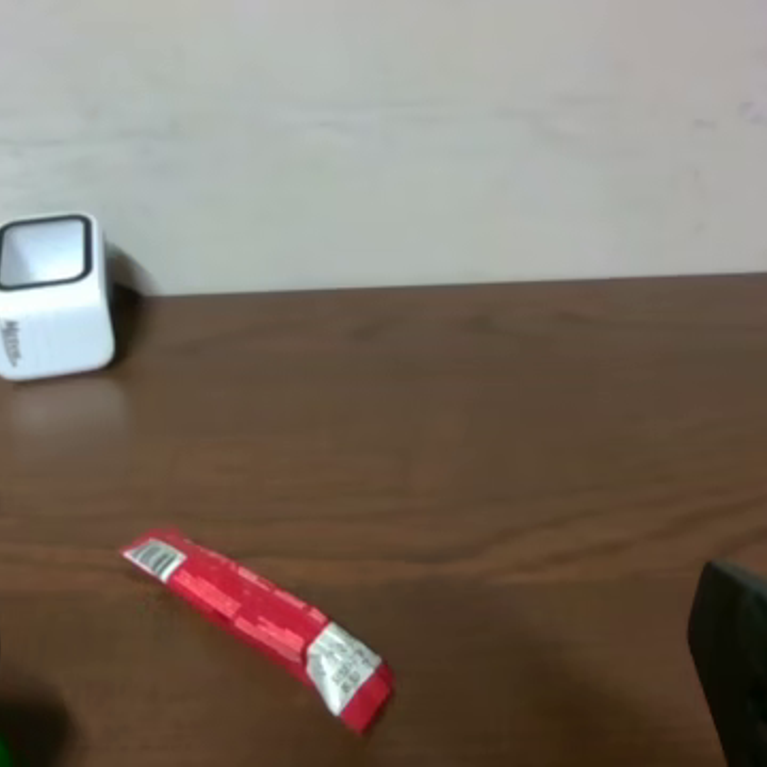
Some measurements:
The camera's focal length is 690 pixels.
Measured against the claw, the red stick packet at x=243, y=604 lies left.
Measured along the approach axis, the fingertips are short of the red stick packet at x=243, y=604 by 15.2 cm.
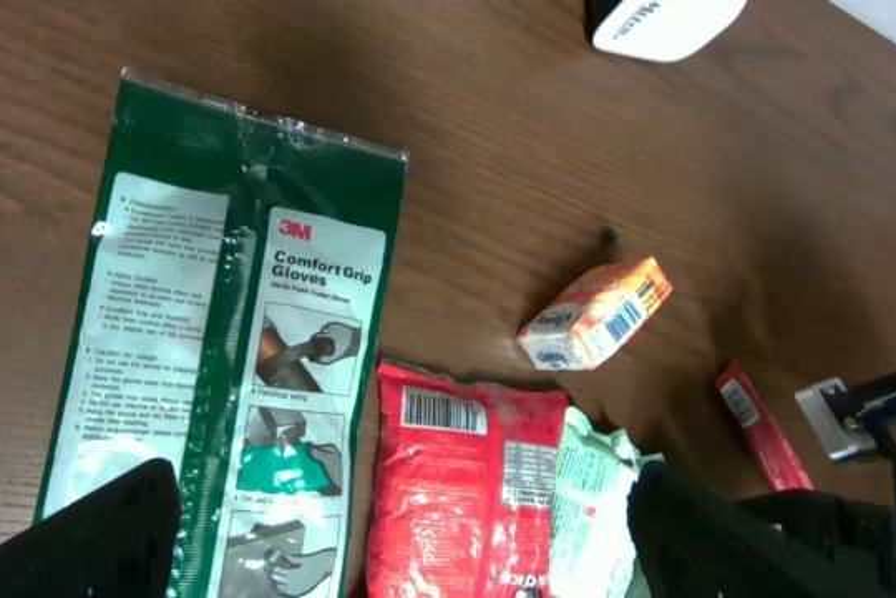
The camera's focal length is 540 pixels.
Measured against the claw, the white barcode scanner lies right.
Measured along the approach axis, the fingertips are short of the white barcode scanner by 30.5 cm.
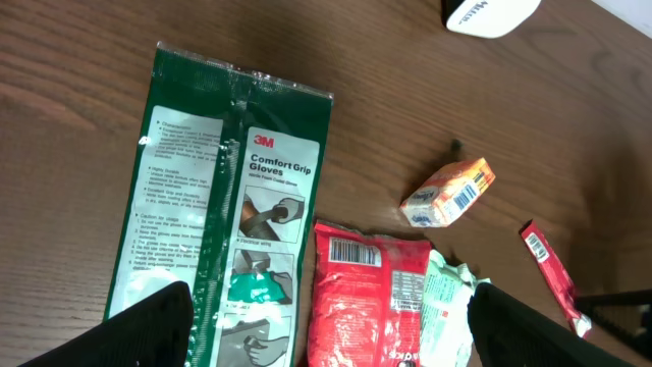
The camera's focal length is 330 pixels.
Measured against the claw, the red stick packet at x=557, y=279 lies right.
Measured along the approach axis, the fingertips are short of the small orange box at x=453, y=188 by 18.0 cm.
